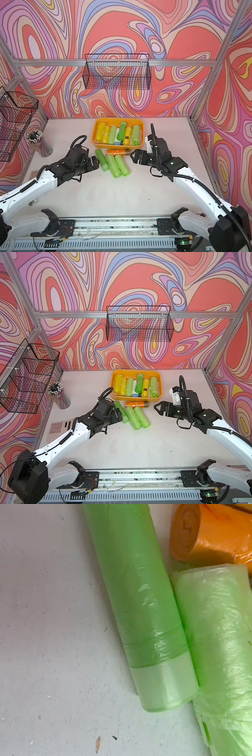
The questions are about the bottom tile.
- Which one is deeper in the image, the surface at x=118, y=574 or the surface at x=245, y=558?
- The surface at x=245, y=558.
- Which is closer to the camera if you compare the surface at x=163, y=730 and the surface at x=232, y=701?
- The surface at x=232, y=701.
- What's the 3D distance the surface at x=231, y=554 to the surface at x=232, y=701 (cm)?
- 9.4 centimetres.
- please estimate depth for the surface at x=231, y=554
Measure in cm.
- 21.5 centimetres.
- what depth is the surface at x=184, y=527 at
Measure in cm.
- 22.3 centimetres.
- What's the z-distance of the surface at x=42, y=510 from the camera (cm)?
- 20.0 centimetres.
